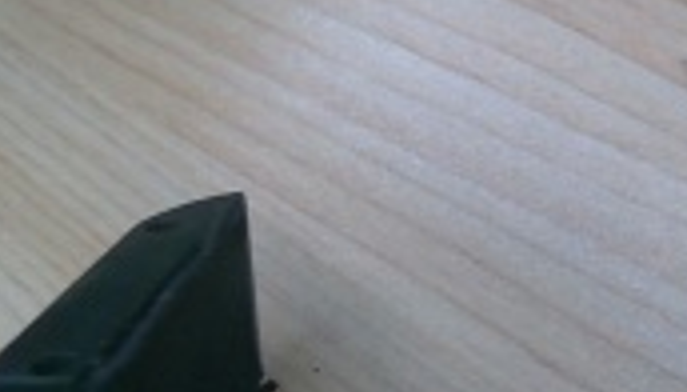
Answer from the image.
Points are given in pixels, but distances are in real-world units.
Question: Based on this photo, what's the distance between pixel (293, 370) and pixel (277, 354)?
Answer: Estimated: 0.3 centimeters.

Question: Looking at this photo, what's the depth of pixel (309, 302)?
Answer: I'd say 11.0 centimeters.

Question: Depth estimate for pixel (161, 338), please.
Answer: About 7.1 centimeters from the camera.

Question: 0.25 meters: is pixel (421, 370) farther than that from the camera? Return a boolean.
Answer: False

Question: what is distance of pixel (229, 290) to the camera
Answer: Pixel (229, 290) sits about 8.4 centimeters away.

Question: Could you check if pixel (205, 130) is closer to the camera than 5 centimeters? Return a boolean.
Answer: False

